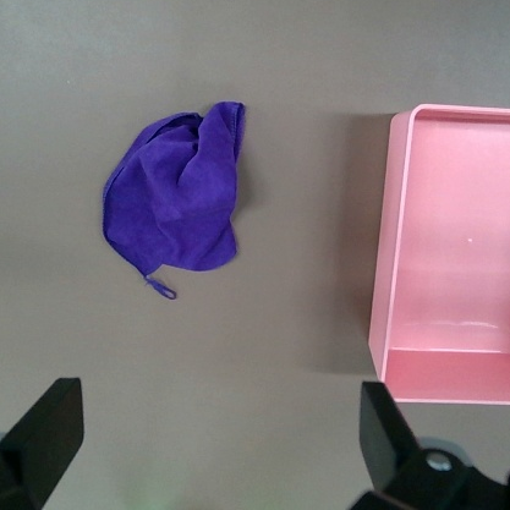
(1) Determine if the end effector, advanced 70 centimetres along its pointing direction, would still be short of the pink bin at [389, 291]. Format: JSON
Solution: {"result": false}
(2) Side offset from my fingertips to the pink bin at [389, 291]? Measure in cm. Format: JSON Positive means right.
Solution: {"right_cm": 15.3}
